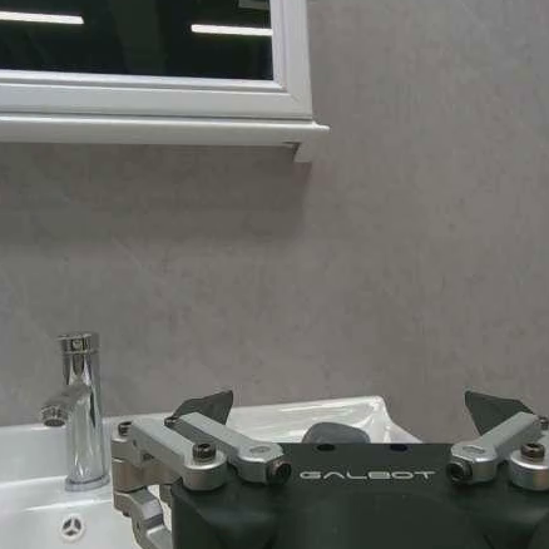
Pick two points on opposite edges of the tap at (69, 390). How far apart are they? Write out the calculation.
True size ~ 19.1 cm
Edges: (66, 334), (77, 490)
Apparent size = sqrt((77 - 66)**2 + (490 - 334)**2) = 156 px
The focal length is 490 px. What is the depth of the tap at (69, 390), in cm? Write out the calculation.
Depth = focal length * true size / apparent size = 490 * 19.1 / 156 = 60.0 cm
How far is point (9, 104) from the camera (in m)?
0.565
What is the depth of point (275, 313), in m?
0.727
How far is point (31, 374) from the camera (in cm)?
65.7
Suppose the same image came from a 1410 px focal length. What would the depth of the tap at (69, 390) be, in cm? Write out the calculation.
Depth = focal length * true size / apparent size = 1410 * 19.1 / 156 = 172.6 cm
